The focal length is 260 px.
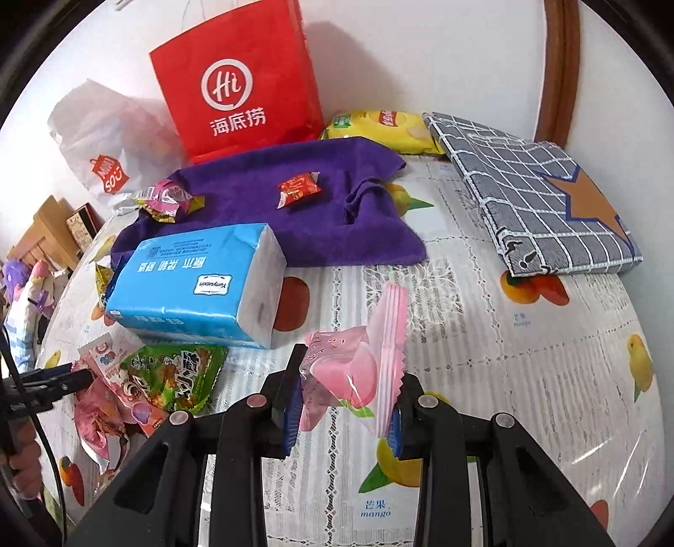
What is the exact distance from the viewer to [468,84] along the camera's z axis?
32.6 cm

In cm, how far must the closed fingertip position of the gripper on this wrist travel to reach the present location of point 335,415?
5.4

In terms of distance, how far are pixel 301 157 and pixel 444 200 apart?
21.1 cm

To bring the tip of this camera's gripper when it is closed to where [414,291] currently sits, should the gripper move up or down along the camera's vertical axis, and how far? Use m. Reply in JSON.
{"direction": "up", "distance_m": 0.032}

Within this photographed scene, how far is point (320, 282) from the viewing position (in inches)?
8.66

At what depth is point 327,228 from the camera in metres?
0.208

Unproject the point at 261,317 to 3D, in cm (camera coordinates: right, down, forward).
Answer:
(-5.7, 2.2, 17.5)

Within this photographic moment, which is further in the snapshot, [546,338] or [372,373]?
[546,338]

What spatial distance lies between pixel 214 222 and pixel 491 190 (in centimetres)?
32.5

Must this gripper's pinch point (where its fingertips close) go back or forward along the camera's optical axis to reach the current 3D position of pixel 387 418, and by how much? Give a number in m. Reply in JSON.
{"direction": "back", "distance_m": 0.050}

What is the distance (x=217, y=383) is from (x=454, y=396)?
0.567 feet

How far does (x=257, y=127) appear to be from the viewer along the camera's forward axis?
316mm

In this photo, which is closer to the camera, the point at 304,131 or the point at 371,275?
the point at 371,275

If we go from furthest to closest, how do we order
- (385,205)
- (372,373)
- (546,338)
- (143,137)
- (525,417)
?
(143,137)
(385,205)
(546,338)
(525,417)
(372,373)

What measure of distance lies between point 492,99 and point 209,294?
555 mm

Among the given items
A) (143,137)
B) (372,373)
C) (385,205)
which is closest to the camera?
(372,373)

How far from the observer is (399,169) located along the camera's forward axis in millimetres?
298

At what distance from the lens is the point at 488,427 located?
64mm

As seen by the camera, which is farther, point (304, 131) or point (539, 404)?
point (304, 131)

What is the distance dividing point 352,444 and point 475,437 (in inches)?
3.96

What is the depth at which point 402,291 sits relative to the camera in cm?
9.5

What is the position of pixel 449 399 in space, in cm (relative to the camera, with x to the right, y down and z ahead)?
(7.1, 7.5, 15.0)

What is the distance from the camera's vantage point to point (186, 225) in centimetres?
30.3

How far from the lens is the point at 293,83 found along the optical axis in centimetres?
26.2

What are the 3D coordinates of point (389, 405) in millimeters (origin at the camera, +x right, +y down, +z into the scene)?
(16, 40, 80)

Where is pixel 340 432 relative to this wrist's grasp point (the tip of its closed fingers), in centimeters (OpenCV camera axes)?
(-0.3, 5.7, 1.7)

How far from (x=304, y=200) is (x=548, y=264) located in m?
0.262
